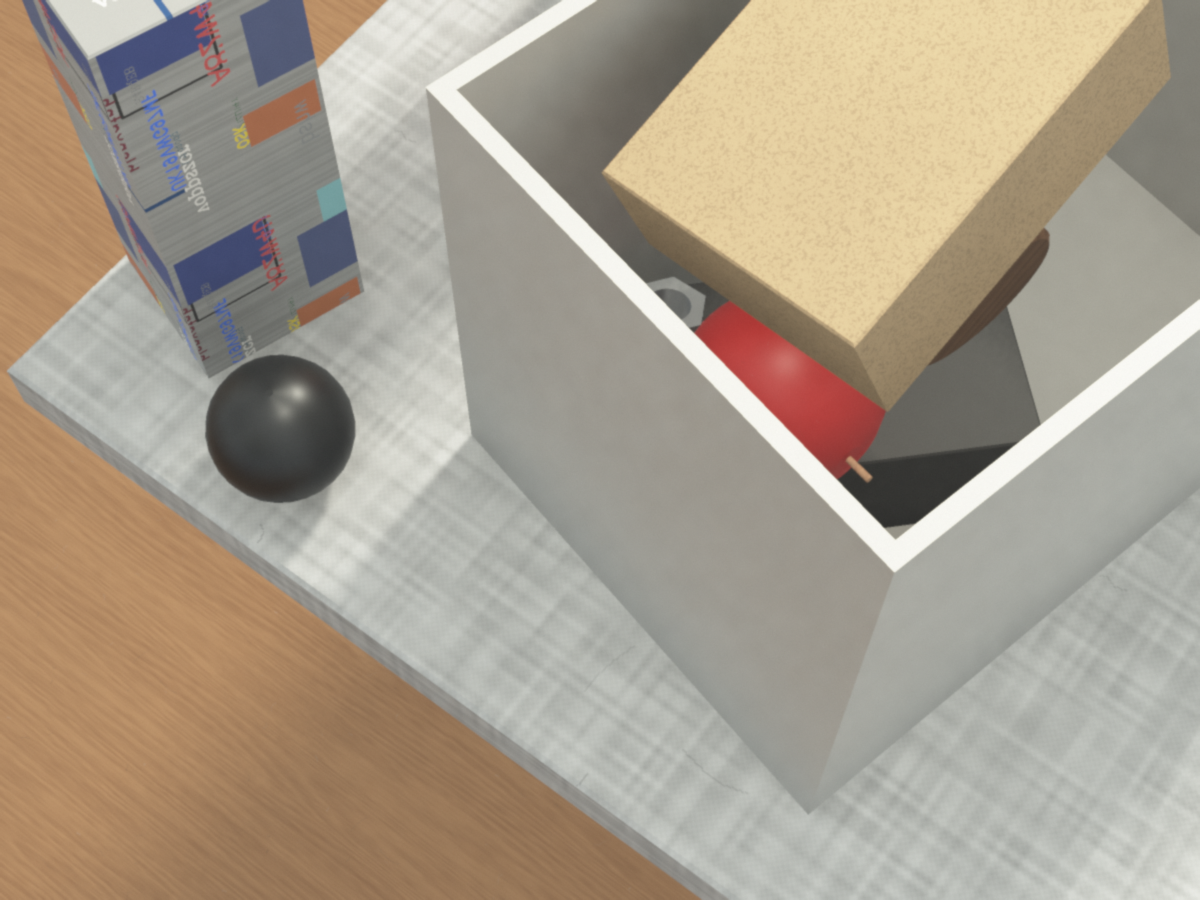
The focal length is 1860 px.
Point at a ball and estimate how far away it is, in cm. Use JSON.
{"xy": [280, 428], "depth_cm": 68.3}
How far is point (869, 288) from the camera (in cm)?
51.6
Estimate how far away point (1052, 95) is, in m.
0.519
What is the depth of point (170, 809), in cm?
144.6
